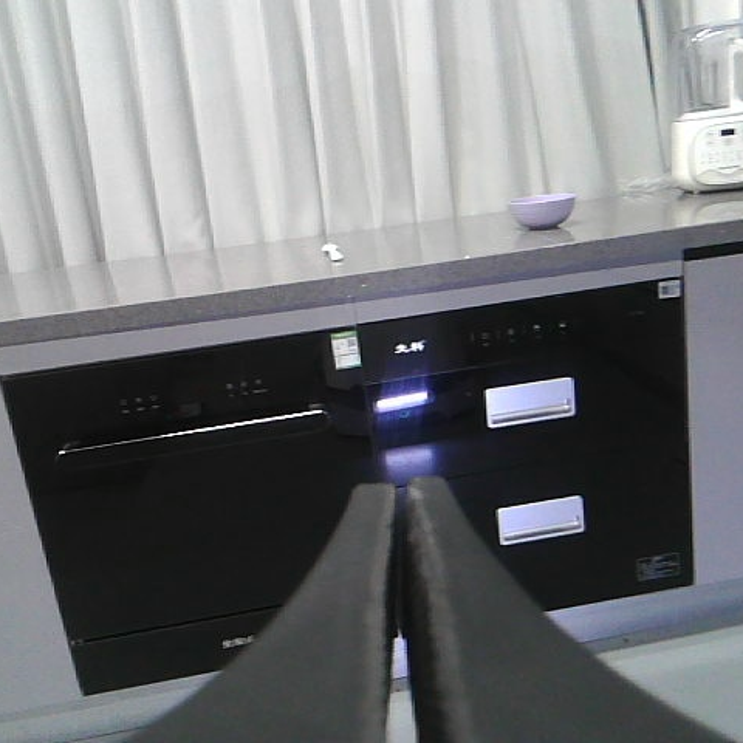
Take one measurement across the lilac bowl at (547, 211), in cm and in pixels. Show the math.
Actual span ≈ 11.8 cm
Edges: (510, 211), (571, 211)
Span in pixels = 571 − 510 = 61 px
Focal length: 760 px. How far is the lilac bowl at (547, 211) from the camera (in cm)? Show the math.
Depth = focal length × actual span / span in pixels = 760 × 11.8 / 61 = 147.0 cm
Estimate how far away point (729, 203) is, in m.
1.524
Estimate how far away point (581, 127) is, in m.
1.899
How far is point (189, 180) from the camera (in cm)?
182.6
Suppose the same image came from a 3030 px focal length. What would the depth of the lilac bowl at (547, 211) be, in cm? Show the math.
Depth = focal length × actual span / span in pixels = 3030 × 11.8 / 61 = 586.1 cm
